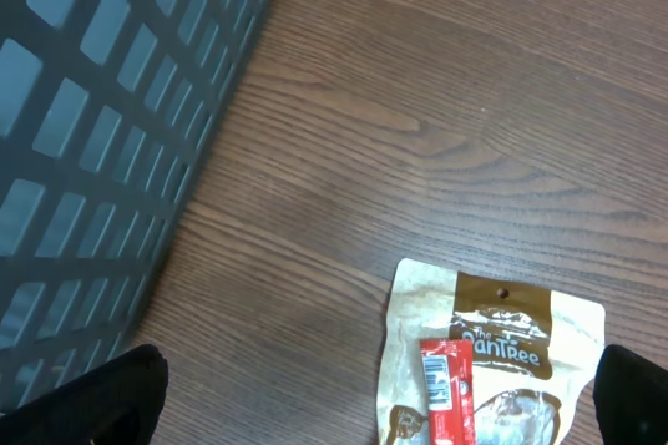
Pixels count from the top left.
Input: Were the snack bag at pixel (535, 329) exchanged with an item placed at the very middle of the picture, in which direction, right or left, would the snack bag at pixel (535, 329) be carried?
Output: Left.
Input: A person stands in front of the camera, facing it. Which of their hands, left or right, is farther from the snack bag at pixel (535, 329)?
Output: Right.
